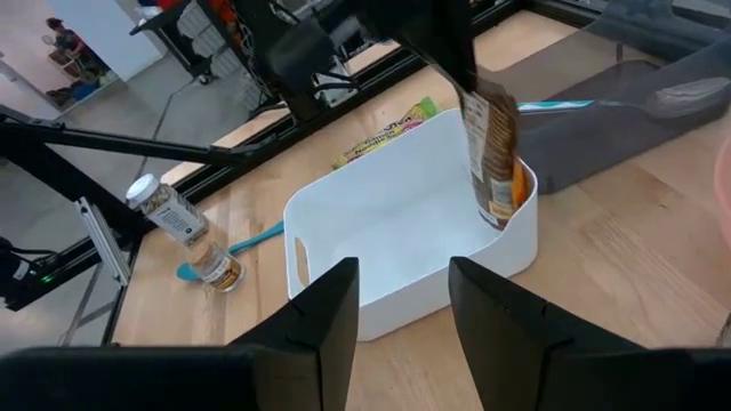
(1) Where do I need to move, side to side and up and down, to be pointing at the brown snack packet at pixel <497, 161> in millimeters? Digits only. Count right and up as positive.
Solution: +73, +1
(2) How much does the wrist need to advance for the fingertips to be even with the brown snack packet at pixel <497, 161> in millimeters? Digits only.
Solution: 136
